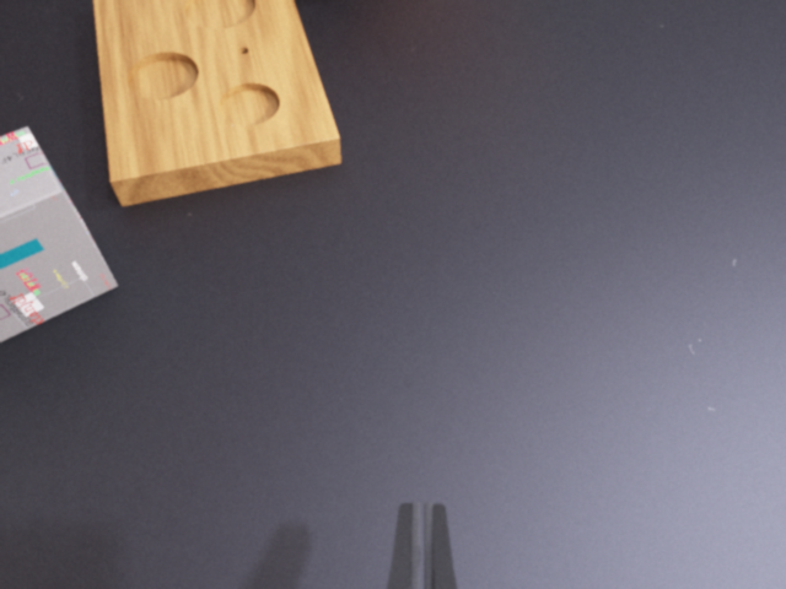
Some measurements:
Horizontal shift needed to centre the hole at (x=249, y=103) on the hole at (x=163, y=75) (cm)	4.7
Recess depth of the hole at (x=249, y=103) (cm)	0.5
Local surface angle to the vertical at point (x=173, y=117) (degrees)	90
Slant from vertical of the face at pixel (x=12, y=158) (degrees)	90
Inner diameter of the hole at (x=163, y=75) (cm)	3.3
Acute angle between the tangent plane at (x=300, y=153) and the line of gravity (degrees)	0
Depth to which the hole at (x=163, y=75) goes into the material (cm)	0.5
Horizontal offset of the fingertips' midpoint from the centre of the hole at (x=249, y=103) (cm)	21.6
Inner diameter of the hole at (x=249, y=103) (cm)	2.8
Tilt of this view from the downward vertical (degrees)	32
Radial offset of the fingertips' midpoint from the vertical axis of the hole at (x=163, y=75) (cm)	25.0
